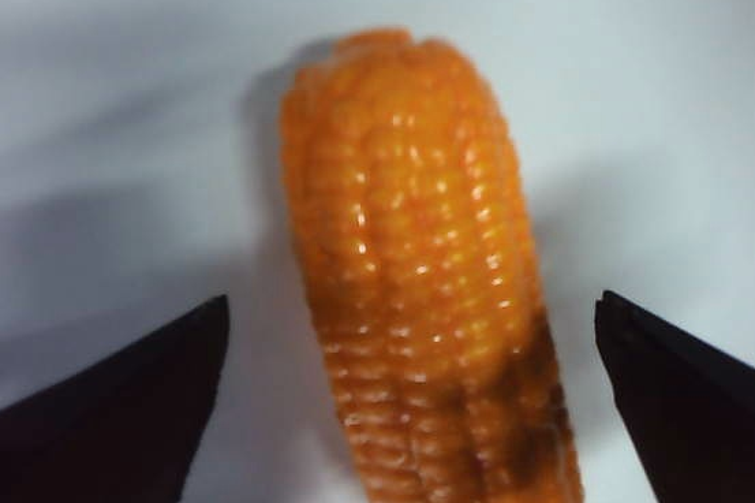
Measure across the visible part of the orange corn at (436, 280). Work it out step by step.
Physical size ≈ 4.9 cm
Endpoints: (309, 306), (535, 261)
Apparent size = √((535 - 309)² + (306 - 261)²) = 230 px
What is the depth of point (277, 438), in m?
0.15
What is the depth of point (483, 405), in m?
0.12
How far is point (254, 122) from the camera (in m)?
0.17
